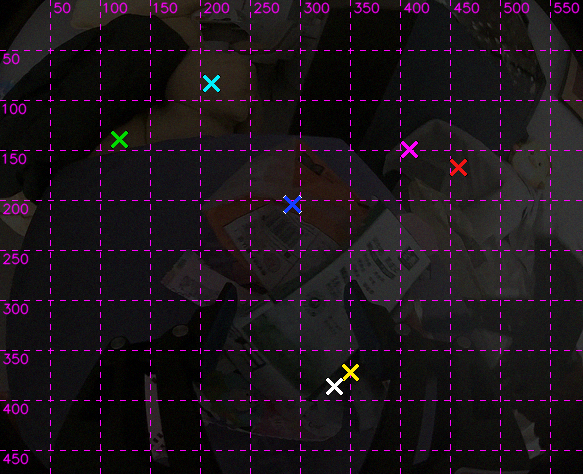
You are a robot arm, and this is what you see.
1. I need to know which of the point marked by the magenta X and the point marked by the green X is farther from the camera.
the point marked by the magenta X
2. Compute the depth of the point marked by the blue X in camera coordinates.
172 millimetres
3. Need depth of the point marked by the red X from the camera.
369 millimetres
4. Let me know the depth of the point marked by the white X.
137 millimetres
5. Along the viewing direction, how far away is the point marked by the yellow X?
138 millimetres
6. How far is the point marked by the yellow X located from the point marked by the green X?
506 millimetres
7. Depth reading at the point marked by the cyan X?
357 millimetres
